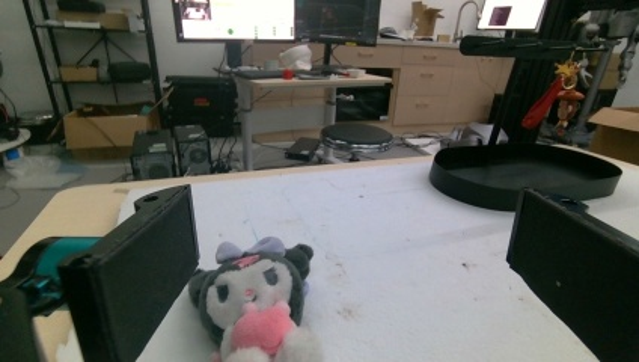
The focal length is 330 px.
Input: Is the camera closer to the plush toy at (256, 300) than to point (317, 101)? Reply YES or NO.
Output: YES
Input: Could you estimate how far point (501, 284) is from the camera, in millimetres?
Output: About 273 millimetres.
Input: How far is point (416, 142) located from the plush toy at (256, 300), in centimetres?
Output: ~279.7 centimetres
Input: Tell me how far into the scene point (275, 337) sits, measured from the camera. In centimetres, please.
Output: I'd estimate 15.3 centimetres.
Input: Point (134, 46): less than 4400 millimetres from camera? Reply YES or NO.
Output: YES
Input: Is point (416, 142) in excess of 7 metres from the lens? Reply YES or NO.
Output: NO
